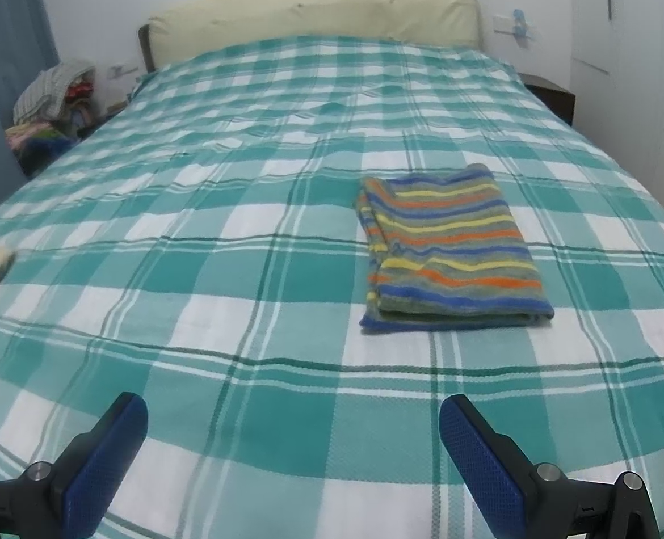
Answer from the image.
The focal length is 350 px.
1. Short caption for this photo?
Folded striped cloth on a bed
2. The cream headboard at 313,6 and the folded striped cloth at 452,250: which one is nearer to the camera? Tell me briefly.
Closer: the folded striped cloth
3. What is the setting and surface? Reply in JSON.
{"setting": "bedroom", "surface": "bed with a green and white checked cover"}
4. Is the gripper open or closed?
The gripper is open.
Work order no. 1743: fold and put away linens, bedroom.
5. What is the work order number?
No. 1743
